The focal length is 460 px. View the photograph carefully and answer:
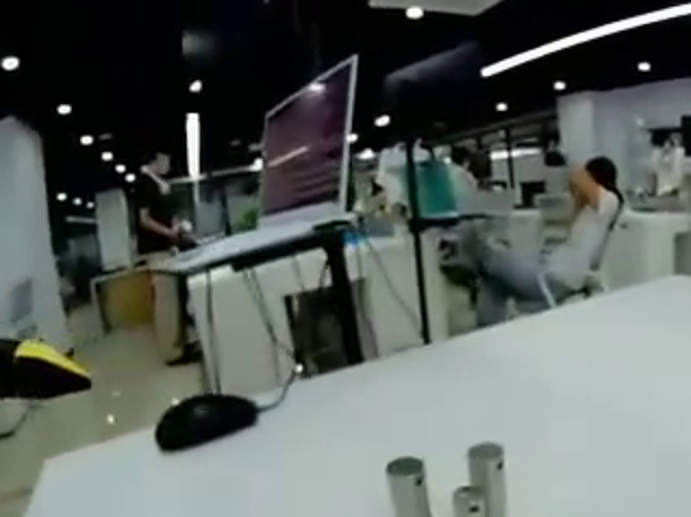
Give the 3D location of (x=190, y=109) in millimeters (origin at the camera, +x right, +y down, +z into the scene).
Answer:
(-1855, -1771, 5004)

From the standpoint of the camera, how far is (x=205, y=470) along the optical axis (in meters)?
0.35

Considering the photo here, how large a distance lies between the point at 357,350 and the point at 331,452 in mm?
517

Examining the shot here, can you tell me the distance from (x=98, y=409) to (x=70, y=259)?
271.1 centimetres

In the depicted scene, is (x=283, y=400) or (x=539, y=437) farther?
(x=283, y=400)

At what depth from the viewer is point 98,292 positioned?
4.72 metres

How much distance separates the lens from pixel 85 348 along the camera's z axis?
14.999 ft

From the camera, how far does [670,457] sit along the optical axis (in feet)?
0.79

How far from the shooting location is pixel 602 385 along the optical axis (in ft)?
1.24

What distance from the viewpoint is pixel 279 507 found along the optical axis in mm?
283

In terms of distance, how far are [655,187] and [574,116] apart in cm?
203.8

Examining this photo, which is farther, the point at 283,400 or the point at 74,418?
the point at 74,418

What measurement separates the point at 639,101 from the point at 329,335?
5004 mm

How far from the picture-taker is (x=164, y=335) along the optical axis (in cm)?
355.8

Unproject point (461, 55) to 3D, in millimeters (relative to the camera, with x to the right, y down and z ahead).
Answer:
(432, -862, 1749)

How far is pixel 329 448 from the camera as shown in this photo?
35.9 centimetres

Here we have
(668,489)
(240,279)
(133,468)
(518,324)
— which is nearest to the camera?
(668,489)

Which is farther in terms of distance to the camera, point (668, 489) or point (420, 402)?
point (420, 402)

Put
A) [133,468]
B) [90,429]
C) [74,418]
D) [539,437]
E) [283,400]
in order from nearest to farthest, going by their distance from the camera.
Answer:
1. [539,437]
2. [133,468]
3. [283,400]
4. [90,429]
5. [74,418]

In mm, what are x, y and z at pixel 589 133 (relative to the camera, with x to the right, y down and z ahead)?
(3068, -1778, 5303)

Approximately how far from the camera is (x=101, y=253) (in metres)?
4.92

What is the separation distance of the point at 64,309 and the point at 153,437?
505.4cm

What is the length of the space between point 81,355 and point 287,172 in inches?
182.31
